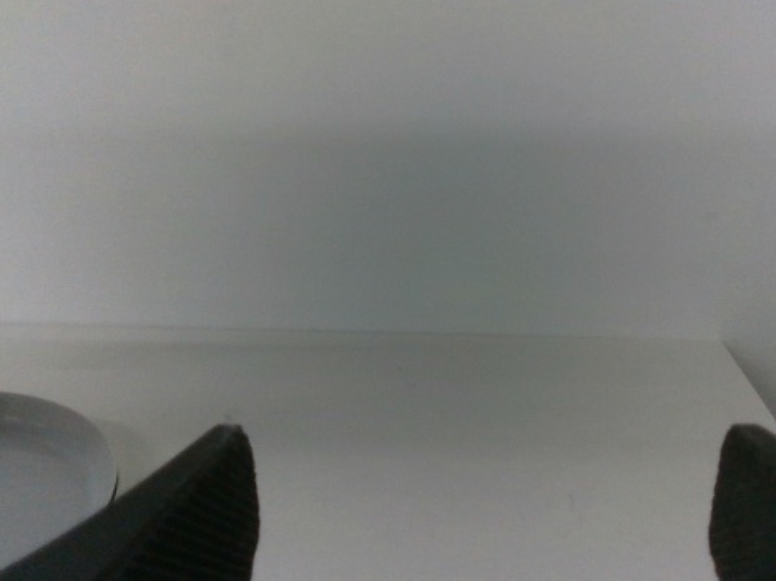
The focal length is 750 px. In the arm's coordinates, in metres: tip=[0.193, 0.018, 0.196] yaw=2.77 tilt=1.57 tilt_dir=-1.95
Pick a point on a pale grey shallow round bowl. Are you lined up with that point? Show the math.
Pale grey shallow round bowl: pixel (17, 473)
Going straight down, the gripper lands: below the picture
Offset right in the picture ≈ -0.250 m
Offset up in the picture ≈ 0.276 m
Picture right, in the arm's axes = (cos(yaw), sin(yaw)) = (cos(2.77), sin(2.77)) = (-0.932, 0.363)
Picture up, in the arm's axes = (-sin(yaw), cos(yaw)) = (-0.363, -0.932)
Move = offset right · picture right + offset up · picture up = -0.250 · (-0.932, 0.363) + 0.276 · (-0.363, -0.932) = (0.133, -0.348) m
Target = tip + move = (0.193, 0.018) + (0.133, -0.348) = (0.326, -0.330) m
Length of the move = √(0.133² + (-0.348)²) = 0.373 m
Lined up (within 0.02 m)? 0.373 ≥ 0.02, so no
